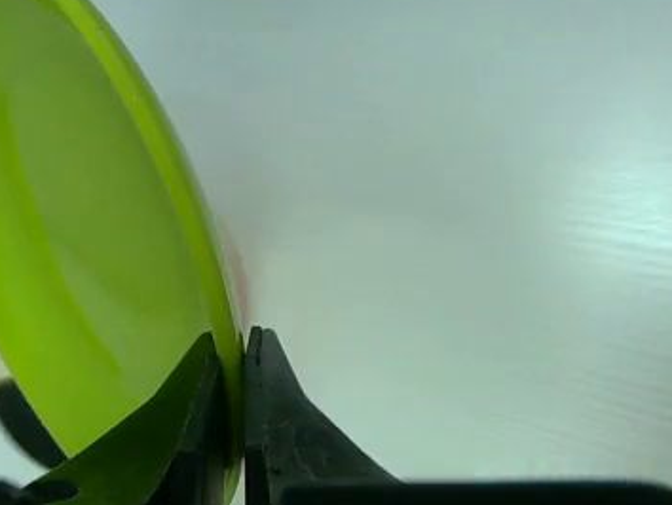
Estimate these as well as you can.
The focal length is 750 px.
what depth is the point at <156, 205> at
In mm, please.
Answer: roughly 172 millimeters
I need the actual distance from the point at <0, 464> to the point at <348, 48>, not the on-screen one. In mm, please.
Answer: roughly 286 millimeters
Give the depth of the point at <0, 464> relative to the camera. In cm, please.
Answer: roughly 38.9 centimeters
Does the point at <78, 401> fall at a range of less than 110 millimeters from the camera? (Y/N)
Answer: N
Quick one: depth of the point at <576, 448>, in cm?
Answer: roughly 33.0 centimeters
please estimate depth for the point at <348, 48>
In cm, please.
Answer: roughly 37.9 centimeters
